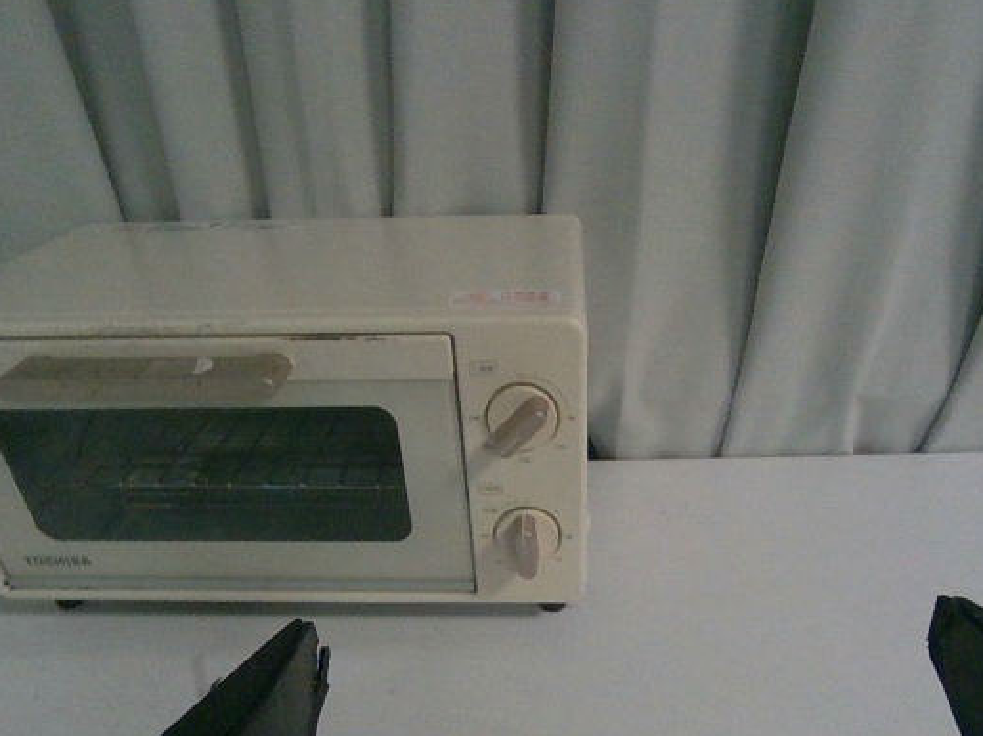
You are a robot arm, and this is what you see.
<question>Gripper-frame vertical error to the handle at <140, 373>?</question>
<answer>Down by 7.3 centimeters.</answer>
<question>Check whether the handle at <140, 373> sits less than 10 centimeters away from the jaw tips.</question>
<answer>No.</answer>
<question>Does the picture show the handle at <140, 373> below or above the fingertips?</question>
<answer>Above.</answer>
